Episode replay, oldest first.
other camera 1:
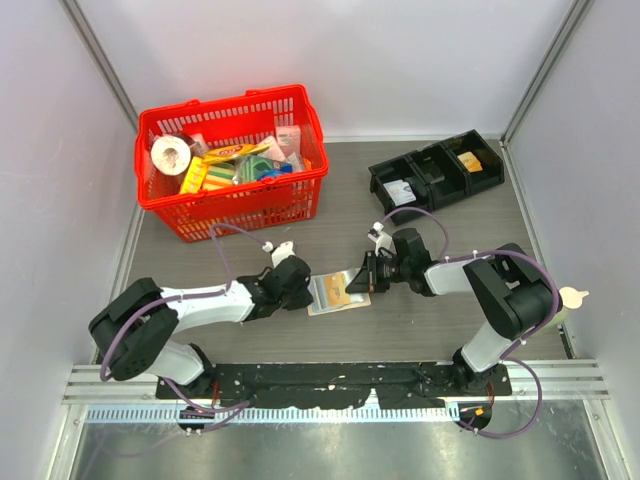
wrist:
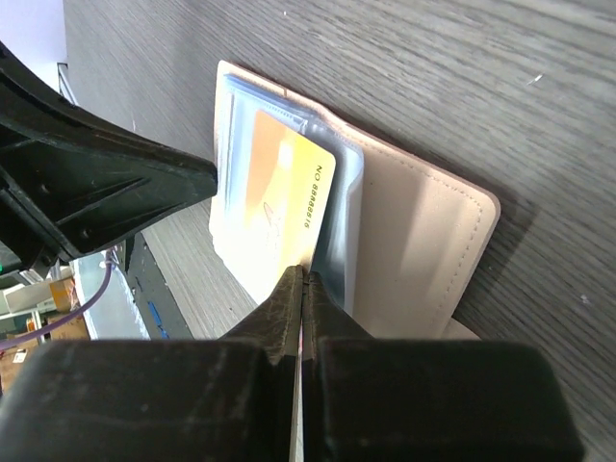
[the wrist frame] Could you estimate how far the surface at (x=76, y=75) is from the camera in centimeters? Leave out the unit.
51.7
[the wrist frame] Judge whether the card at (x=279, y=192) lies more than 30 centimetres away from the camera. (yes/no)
no
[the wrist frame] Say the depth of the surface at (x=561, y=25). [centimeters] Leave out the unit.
8.2
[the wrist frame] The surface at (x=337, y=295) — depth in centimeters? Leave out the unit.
13.6
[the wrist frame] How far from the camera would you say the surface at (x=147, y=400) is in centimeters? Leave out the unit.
3.1
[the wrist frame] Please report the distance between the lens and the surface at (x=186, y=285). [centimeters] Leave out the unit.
30.1
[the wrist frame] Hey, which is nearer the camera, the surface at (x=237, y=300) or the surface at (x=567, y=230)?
surface at (x=567, y=230)
